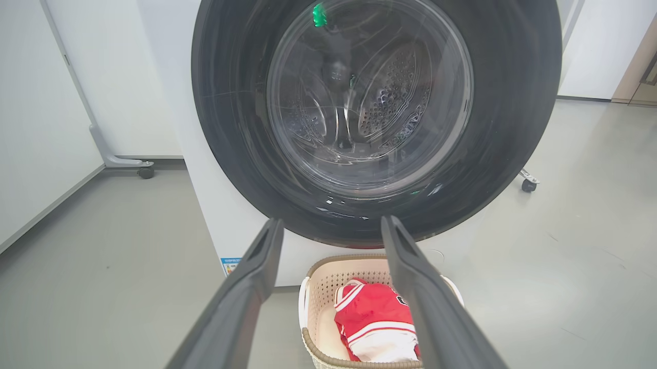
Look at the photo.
**Question:** Does the photo show a door? True or false?
**Answer:** True.

